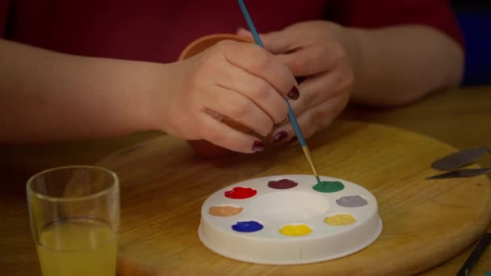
How far does the round paint palette at (290, 219) extend at its longest?
Answer: Looks like 14.3 cm.
